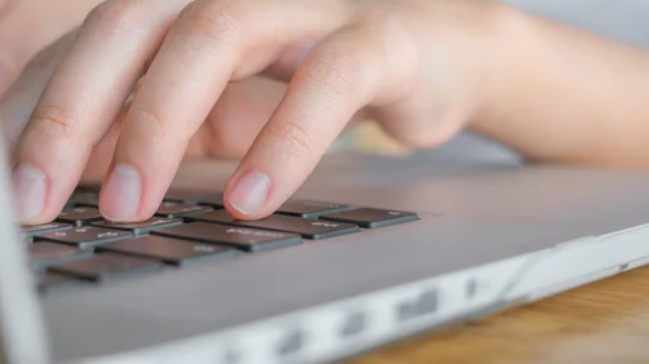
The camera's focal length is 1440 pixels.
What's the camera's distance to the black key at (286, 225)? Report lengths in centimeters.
41.7 cm.
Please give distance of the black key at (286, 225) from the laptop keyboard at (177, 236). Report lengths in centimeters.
~3.8 cm
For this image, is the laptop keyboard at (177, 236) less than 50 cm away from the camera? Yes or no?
Yes
